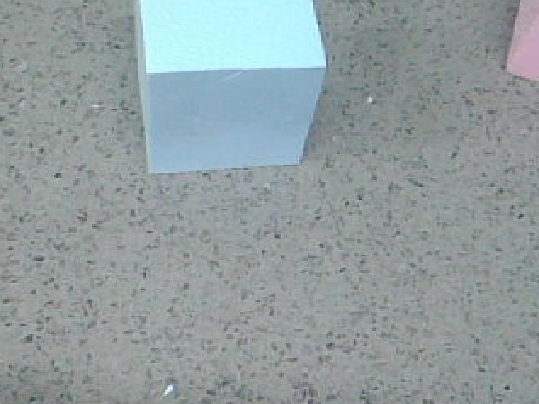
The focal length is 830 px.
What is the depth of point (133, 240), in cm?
30.5
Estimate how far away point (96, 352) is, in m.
0.28
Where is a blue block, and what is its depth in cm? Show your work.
Location: (228, 38)
Endpoints: (138, 59), (321, 48)
Size in the image = √((321 − 138)² + (59 − 48)²) = 183 px
True size ≈ 6.1 cm
Depth = focal length × true size / size in the image = 830 × 6.1 / 183 = 27.7 cm
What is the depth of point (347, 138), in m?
0.34
